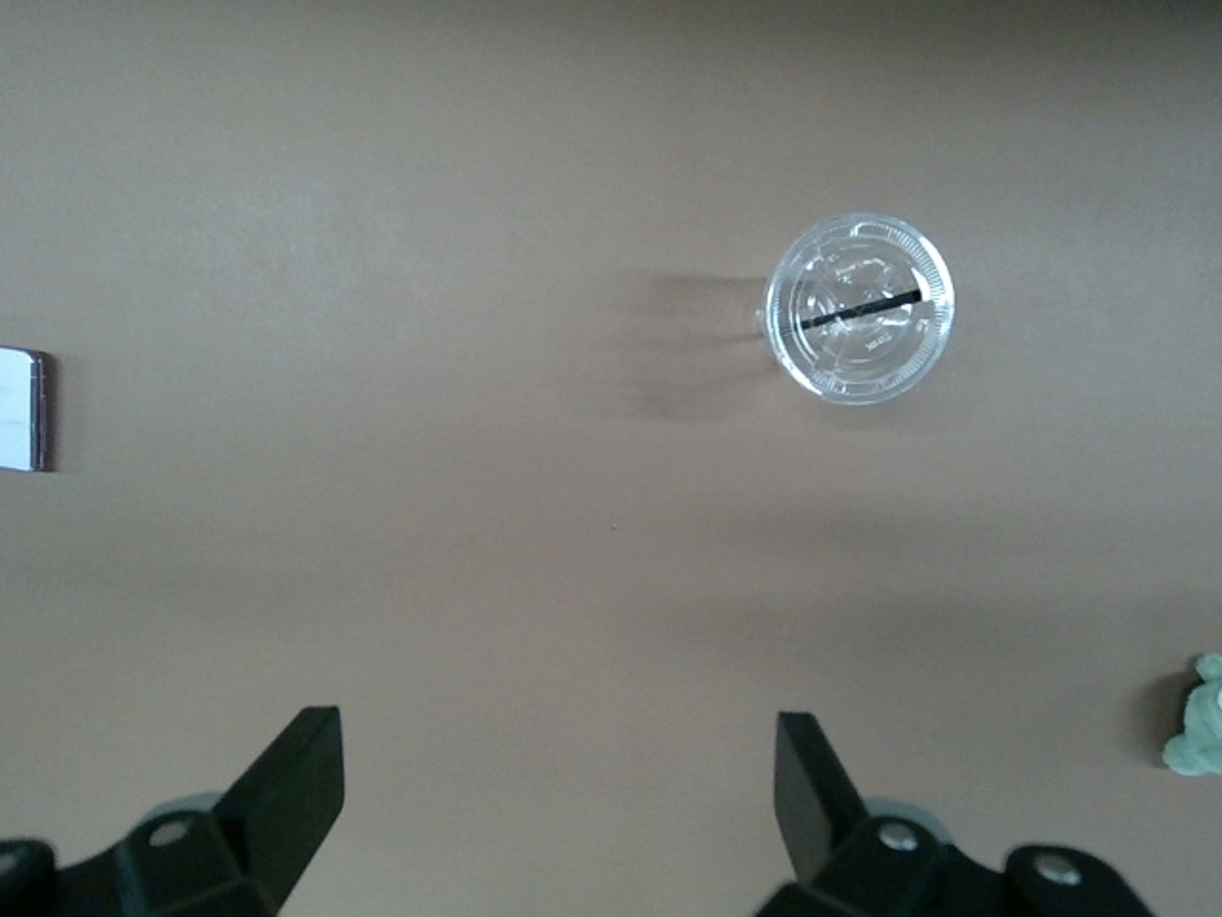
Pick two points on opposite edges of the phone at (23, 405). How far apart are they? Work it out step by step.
True size ~ 8.5 cm
Endpoints: (23, 350), (23, 470)
Size in pixels = 470 - 350 = 120 px
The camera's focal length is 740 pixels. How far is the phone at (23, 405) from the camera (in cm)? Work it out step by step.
Distance from the camera = focal length * true size / size in pixels = 740 * 8.5 / 120 = 52.4 cm
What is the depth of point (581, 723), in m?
0.57
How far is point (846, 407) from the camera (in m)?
0.53
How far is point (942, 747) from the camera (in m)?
0.57
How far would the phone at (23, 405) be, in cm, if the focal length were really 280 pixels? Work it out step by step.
Distance from the camera = focal length * true size / size in pixels = 280 * 8.5 / 120 = 19.8 cm
